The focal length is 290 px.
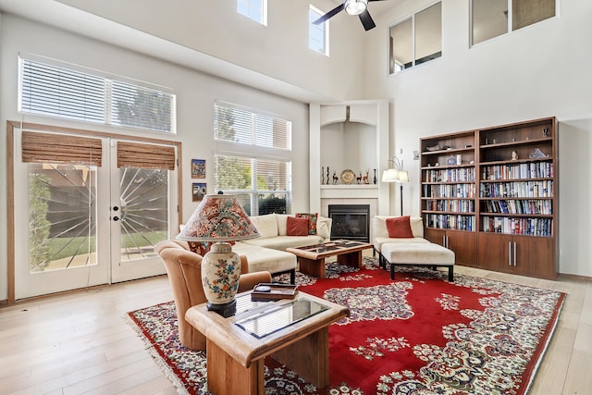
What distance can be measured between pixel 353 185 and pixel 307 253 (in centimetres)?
299

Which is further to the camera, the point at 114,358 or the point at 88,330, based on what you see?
the point at 88,330

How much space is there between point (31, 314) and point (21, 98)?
2.49 m

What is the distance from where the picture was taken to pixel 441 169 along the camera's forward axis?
18.2ft

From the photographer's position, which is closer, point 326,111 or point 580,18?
point 580,18

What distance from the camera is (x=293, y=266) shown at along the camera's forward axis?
3.87 metres

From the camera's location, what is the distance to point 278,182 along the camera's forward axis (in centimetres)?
634

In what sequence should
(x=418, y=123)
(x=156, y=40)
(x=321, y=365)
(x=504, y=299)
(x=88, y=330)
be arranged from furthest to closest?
1. (x=418, y=123)
2. (x=156, y=40)
3. (x=504, y=299)
4. (x=88, y=330)
5. (x=321, y=365)

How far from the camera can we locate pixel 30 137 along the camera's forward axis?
3490 millimetres

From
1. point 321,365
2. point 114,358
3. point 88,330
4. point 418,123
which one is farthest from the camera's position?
point 418,123

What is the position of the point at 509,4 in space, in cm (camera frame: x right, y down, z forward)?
(368, -333, 502)

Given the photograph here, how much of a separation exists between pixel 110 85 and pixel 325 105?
4.30m

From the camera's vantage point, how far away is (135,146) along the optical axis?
4.27m

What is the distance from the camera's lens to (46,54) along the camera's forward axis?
11.9 feet

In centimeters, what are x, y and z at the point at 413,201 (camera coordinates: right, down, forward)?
(245, 8, 611)

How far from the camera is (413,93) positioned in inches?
243

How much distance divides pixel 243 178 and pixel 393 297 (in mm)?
3496

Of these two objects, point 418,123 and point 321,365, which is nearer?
point 321,365

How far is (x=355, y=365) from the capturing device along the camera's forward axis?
80.7 inches

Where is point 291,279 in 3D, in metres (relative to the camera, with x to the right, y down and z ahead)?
(-0.06, 1.09, 3.87)

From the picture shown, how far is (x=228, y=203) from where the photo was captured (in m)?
1.79

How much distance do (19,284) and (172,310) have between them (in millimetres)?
2001

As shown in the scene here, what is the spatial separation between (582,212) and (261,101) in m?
5.59
